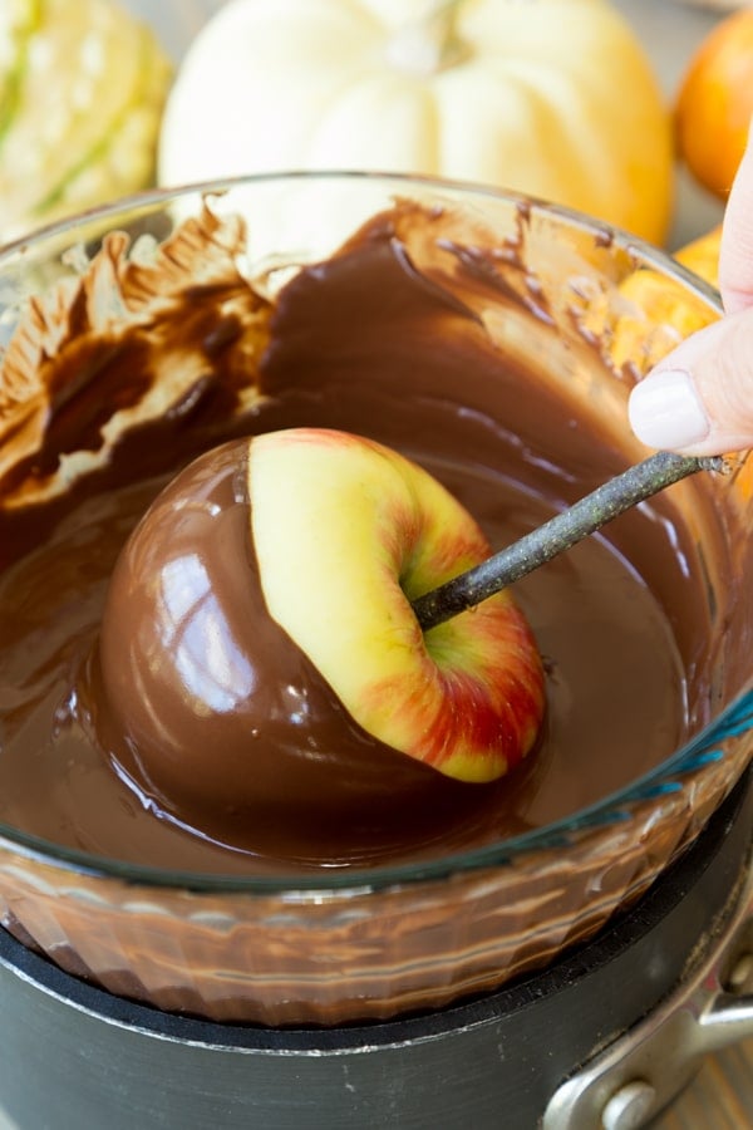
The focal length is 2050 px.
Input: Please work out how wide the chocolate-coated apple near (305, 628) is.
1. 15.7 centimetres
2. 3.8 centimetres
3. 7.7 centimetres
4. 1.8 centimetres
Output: 3. 7.7 centimetres
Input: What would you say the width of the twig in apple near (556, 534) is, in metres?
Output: 0.006 metres
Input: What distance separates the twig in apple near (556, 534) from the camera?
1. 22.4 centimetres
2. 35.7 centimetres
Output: 2. 35.7 centimetres
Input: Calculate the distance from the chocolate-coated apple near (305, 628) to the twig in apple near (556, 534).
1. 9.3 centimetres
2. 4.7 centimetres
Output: 2. 4.7 centimetres
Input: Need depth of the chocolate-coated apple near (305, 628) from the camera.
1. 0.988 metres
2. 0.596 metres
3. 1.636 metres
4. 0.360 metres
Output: 4. 0.360 metres
